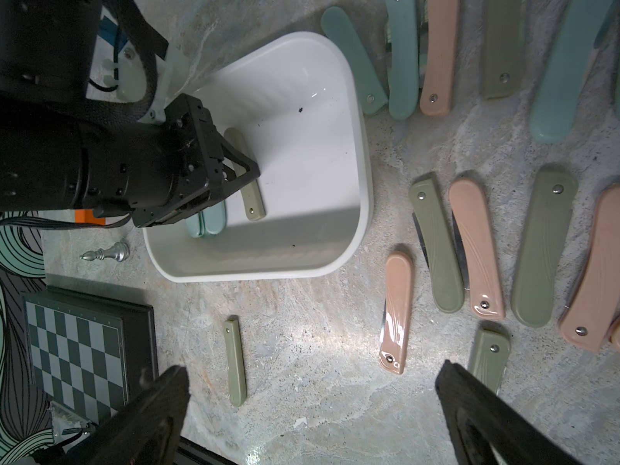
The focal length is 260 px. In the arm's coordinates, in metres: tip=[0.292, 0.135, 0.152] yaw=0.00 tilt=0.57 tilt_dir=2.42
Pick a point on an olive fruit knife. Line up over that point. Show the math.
Olive fruit knife: pixel (253, 204)
Where the gripper would land: (383, 275)
Offset right in the picture ≈ -0.135 m
Offset up in the picture ≈ 0.058 m
Picture right, in the arm's axes = (cos(yaw), sin(yaw)) = (cos(0.00), sin(0.00)) = (1.000, 0.000)
Picture up, in the arm's axes = (-sin(yaw), cos(yaw)) = (0.000, 1.000)
Move = offset right * picture right + offset up * picture up = -0.135 * (1.000, 0.000) + 0.058 * (0.000, 1.000) = (-0.135, 0.058) m
Goal = tip + move = (0.292, 0.135) + (-0.135, 0.058) = (0.157, 0.193) m
Distance to move = sqrt((-0.135)^2 + 0.058^2) = 0.147 m
Lined up to begin with (within 0.02 m)? 0.147 >= 0.02, so no
